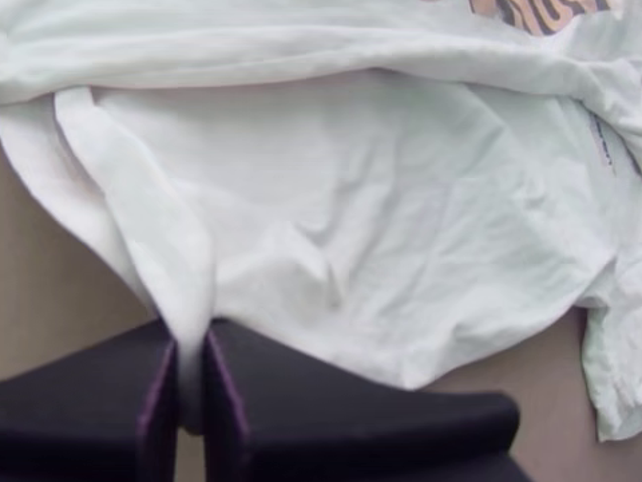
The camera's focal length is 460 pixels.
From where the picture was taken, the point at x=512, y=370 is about 0.280 metres away.
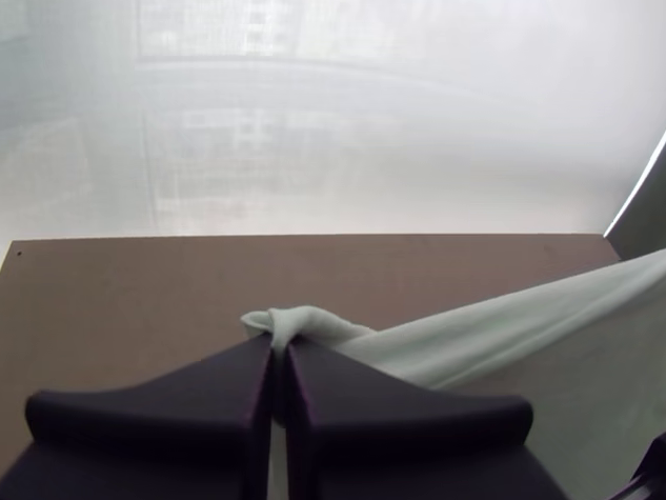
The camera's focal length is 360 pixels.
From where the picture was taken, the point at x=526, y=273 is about 0.540 metres away.
